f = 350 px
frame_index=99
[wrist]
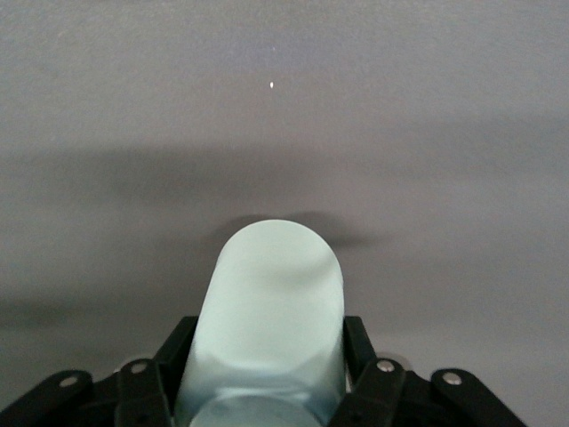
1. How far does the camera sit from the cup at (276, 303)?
13.1 centimetres
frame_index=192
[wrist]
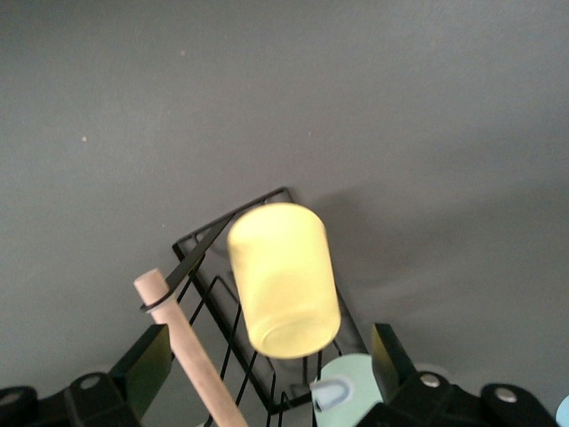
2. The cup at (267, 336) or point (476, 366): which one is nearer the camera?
The cup at (267, 336)
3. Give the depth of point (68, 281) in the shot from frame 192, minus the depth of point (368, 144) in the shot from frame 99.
19.2 centimetres
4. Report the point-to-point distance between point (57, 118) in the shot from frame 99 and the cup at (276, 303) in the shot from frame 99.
15.0 centimetres
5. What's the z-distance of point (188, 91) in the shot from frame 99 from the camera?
17.2 centimetres
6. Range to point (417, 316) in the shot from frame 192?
36.6 centimetres
